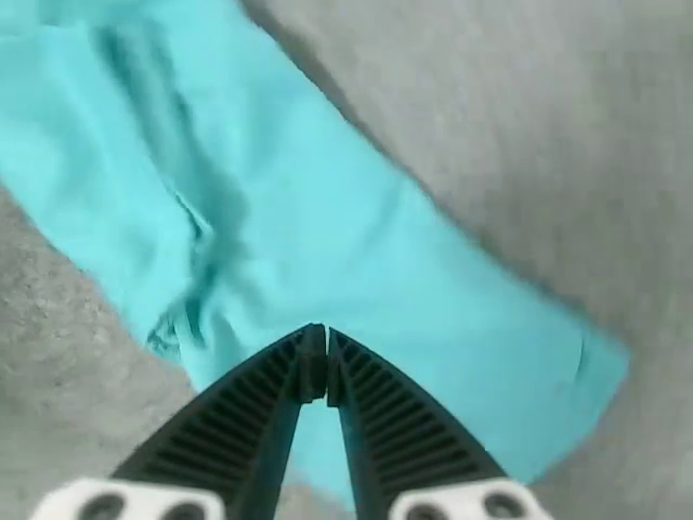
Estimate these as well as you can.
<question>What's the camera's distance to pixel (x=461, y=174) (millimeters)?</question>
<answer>Approx. 221 mm</answer>
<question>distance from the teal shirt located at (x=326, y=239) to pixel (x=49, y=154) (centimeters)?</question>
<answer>Approx. 12.3 cm</answer>
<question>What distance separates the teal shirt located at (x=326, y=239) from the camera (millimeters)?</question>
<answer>Approx. 223 mm</answer>
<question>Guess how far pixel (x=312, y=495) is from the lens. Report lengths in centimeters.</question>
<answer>Approx. 24.8 cm</answer>
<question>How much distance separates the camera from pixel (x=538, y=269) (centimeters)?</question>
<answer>Approx. 23.2 cm</answer>
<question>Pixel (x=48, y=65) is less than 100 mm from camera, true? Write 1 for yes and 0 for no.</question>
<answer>0</answer>
